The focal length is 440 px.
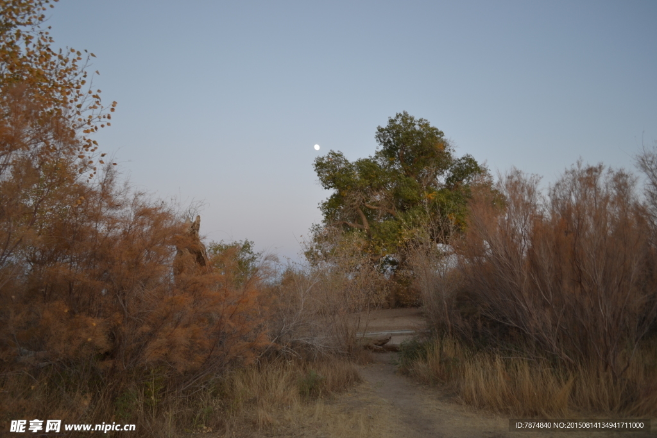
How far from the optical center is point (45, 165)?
19.9 feet

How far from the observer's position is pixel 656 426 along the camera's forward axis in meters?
5.55

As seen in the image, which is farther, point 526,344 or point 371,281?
point 371,281

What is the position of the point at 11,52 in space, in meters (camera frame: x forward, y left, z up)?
(8.38, 6.10, 3.21)

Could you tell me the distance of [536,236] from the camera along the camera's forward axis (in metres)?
7.21

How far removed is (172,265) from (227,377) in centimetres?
217

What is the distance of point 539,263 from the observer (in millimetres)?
7094

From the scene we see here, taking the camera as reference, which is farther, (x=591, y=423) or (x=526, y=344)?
(x=526, y=344)

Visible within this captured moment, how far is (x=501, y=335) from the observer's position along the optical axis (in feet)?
28.7

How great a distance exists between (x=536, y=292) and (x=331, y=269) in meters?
4.99

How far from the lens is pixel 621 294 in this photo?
22.0 feet

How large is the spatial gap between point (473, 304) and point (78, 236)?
25.0 ft

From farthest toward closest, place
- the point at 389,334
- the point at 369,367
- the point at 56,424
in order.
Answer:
the point at 389,334
the point at 369,367
the point at 56,424

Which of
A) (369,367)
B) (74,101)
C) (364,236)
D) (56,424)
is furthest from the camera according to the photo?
(364,236)

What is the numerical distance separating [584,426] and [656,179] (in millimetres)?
6671

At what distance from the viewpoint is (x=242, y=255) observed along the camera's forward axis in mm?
11305

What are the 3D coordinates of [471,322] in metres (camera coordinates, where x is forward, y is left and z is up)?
(9.43, -3.10, -2.25)

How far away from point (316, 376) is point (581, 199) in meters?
5.53

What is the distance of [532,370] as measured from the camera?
23.0 feet

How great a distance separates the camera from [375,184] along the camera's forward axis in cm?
2017

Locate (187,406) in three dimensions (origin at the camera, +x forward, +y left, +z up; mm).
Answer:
(6328, 2054, -2720)

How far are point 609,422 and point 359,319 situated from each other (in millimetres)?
5874

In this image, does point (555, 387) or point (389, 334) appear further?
point (389, 334)
